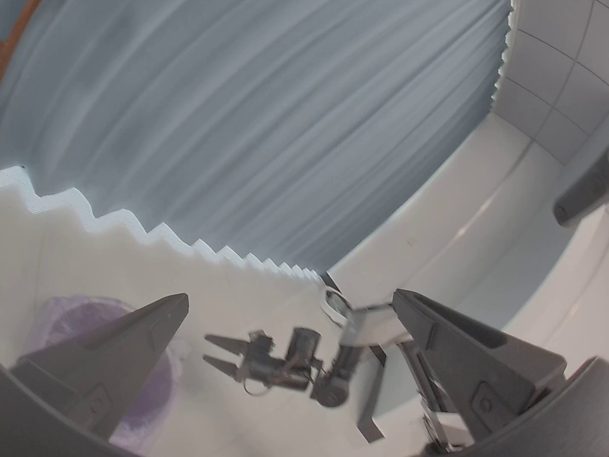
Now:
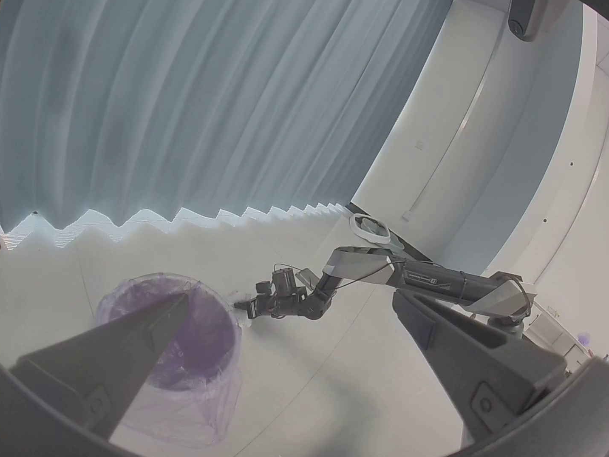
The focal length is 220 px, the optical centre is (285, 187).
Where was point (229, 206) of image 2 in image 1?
[209, 239]
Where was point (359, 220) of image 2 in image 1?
[329, 294]
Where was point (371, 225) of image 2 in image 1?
[338, 303]
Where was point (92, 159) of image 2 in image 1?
[98, 145]
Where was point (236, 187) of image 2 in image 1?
[224, 224]
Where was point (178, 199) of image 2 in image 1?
[164, 215]
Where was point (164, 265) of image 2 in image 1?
[124, 276]
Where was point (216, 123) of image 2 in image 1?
[231, 159]
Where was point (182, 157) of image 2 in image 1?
[185, 178]
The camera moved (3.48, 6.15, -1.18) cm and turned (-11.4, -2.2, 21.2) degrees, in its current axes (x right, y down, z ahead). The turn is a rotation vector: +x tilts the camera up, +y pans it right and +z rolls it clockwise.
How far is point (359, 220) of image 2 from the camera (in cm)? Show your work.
In image 1: (329, 294)
Lens distortion: too large to triangulate
Depth by eye ≈ 197.0 cm
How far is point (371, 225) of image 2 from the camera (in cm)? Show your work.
In image 1: (338, 303)
Lens distortion: too large to triangulate
Depth by eye ≈ 194.1 cm
